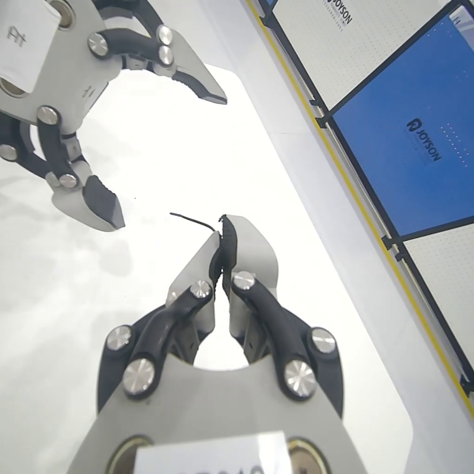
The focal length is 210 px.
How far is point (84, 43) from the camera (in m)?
0.099
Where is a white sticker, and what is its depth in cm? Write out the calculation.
Pixel: (256, 462)
Endpoints: (135, 461), (289, 461)
Span in the image = 289 − 135 = 154 px
Physical span ≈ 3.3 cm
Depth = focal length × physical span / span in the image = 210 × 3.3 / 154 = 4.5 cm
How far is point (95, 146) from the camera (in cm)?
31.0
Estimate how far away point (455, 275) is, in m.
1.703
